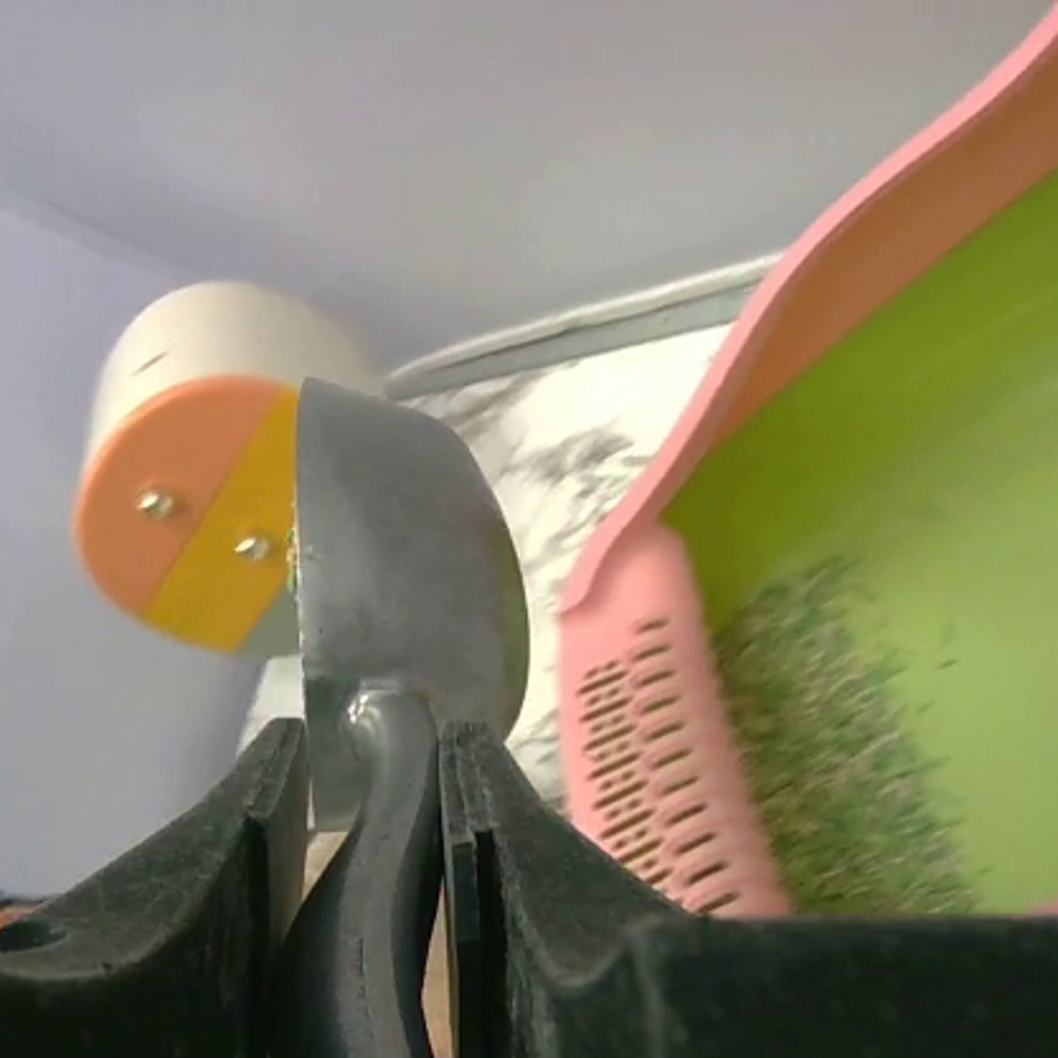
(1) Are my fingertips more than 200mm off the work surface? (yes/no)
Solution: Yes.
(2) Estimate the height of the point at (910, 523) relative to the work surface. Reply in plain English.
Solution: The point at (910, 523) is 0mm above the work surface.
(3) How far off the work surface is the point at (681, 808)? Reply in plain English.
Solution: Measured up from the work surface, the point at (681, 808) is at 80mm.
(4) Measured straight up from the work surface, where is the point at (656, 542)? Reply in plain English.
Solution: The point at (656, 542) is 86mm above the work surface.
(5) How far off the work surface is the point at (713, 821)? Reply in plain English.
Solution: The point at (713, 821) is 77mm above the work surface.
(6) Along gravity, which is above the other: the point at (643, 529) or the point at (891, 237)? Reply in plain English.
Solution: The one that's higher is the point at (891, 237).
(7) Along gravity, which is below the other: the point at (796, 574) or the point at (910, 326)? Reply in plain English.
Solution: The one that's lower is the point at (796, 574).
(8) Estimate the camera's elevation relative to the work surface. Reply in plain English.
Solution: The camera is 363mm above the work surface.
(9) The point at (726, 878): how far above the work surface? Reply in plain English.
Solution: The point at (726, 878) is 78mm above the work surface.
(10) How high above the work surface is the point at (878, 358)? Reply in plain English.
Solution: The point at (878, 358) is 66mm above the work surface.
